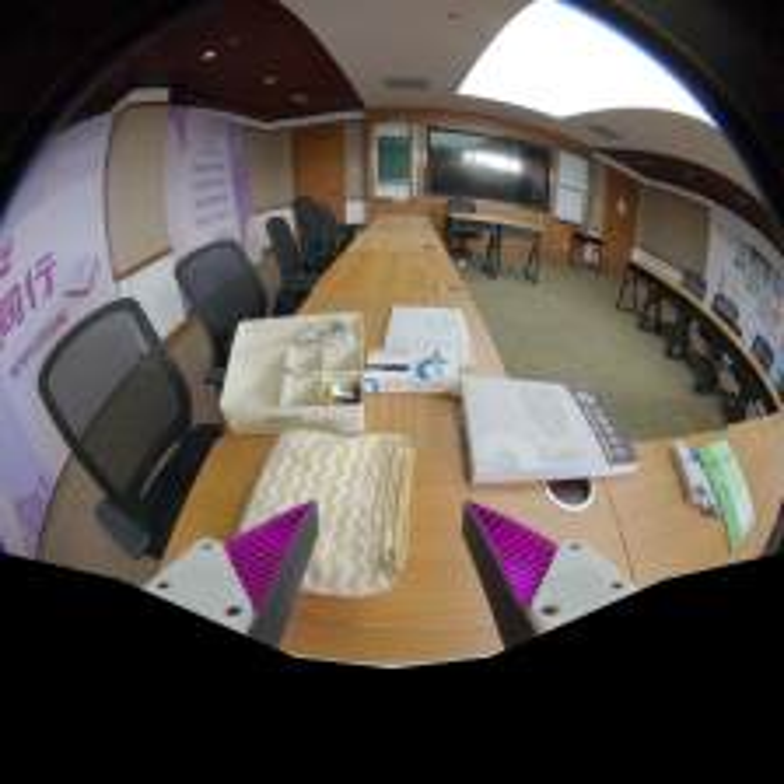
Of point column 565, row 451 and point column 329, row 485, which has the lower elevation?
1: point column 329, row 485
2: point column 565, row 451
2: point column 565, row 451
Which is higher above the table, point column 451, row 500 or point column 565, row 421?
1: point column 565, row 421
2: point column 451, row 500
1: point column 565, row 421
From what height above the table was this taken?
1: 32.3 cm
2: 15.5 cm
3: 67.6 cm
1: 32.3 cm
